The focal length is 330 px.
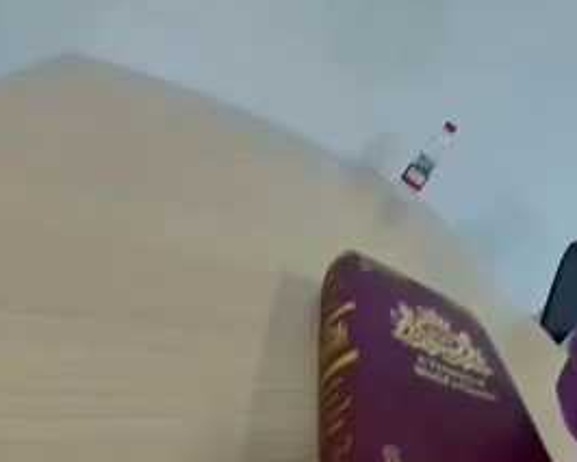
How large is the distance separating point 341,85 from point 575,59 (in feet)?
2.603

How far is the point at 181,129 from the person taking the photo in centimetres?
53.4

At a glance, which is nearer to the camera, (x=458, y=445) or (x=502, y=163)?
(x=458, y=445)

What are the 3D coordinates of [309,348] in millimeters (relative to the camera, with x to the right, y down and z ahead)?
(11, 83, 234)

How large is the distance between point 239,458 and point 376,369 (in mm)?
86

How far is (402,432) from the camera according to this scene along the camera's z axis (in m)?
0.129

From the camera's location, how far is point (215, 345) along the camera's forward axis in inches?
8.11

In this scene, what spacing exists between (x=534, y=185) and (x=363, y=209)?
94.7 centimetres

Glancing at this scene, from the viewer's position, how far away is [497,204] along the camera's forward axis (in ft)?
3.643

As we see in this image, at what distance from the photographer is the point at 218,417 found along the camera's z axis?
16.2cm

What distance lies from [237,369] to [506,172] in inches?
47.17

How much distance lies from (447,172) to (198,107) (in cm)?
74.8

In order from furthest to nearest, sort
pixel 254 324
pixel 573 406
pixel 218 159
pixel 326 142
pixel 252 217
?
1. pixel 326 142
2. pixel 218 159
3. pixel 252 217
4. pixel 254 324
5. pixel 573 406

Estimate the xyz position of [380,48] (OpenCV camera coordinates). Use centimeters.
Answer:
(18.8, -46.2, 80.8)

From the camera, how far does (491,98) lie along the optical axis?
0.893 meters

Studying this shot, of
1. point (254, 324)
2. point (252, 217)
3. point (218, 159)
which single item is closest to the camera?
point (254, 324)

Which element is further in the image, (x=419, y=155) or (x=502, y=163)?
(x=502, y=163)

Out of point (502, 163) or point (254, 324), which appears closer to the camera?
point (254, 324)

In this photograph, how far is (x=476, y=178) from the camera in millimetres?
1040

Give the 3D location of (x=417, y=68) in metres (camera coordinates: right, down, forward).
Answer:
(0.298, -0.448, 0.838)

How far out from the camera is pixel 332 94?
2.804 ft

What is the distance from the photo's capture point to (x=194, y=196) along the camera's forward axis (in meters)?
0.367

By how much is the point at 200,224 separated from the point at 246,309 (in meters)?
0.110
